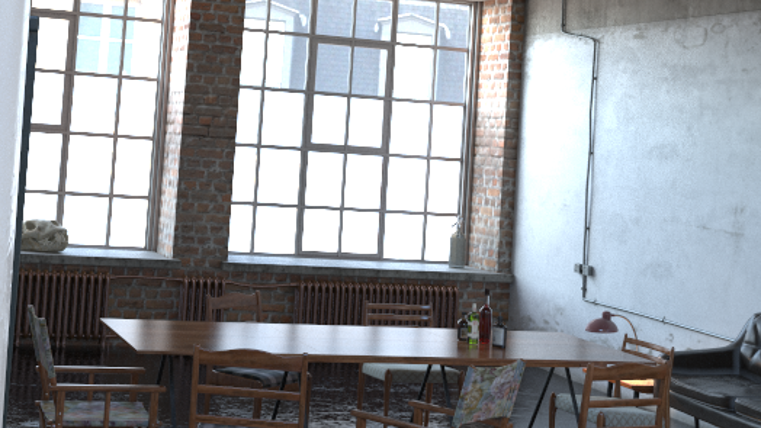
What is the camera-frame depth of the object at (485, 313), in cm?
783.0
